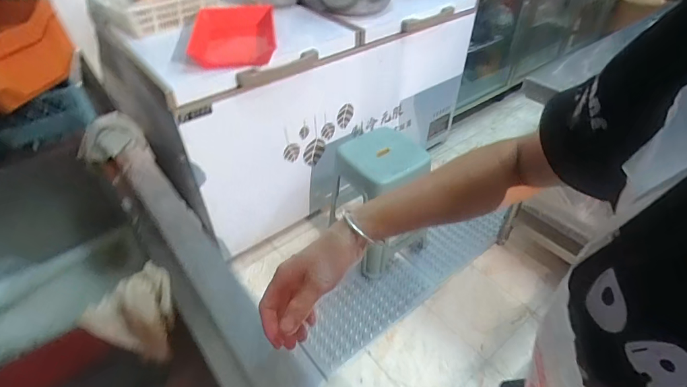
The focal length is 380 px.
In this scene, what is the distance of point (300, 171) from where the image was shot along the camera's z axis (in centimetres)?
150.7

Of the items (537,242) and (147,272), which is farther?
(537,242)

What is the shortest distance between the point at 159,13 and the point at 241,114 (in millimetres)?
443

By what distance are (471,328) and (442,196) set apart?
1.174 metres

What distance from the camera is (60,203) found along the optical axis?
924 millimetres

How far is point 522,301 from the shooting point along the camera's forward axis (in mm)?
1491

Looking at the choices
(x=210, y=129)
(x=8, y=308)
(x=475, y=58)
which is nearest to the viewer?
(x=8, y=308)

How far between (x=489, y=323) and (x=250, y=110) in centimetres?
113.2

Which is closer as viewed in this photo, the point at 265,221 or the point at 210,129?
the point at 210,129

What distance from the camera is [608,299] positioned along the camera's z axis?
212mm

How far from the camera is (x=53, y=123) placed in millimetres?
884

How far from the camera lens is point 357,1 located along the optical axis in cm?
135.4

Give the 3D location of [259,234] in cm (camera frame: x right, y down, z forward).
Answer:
(-34.9, 17.2, 160.1)

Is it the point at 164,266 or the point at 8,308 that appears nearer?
the point at 164,266

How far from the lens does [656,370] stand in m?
0.192

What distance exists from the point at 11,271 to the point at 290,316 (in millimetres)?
901

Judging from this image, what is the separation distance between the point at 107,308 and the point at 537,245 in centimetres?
155.3

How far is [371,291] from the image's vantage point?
151.5 centimetres

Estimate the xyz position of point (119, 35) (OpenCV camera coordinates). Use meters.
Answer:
(-0.722, -0.509, 1.241)

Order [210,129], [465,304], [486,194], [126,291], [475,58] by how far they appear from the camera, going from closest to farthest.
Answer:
[486,194]
[126,291]
[210,129]
[465,304]
[475,58]

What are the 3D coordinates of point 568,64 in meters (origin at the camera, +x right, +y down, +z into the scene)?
(0.845, -0.485, 1.448)

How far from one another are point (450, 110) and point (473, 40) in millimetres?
394

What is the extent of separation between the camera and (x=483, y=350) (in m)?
1.353
